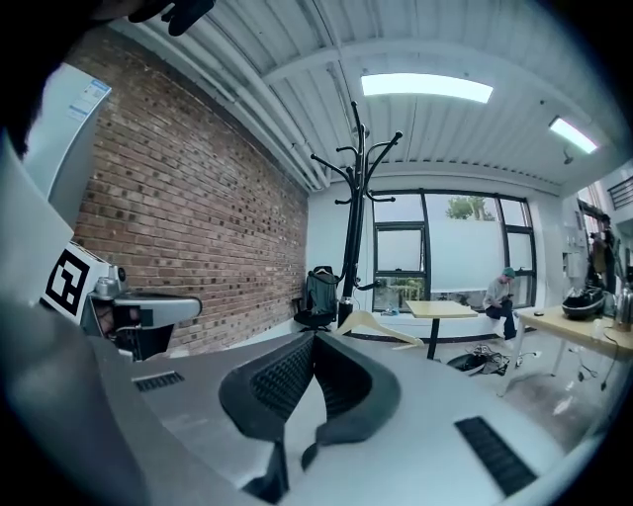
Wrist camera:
Checking the spot at 277,140 against the spot at 310,223, the farther from the camera turns out to be the spot at 310,223.
The distance from the spot at 423,195 to the spot at 449,210 is 0.54 metres.
By my estimate, the spot at 432,291 is 2.07 metres from the camera.
The range from the camera to the spot at 423,195 is 2.21 metres.
The spot at 383,216 has a depth from the camera of 2.42 metres.
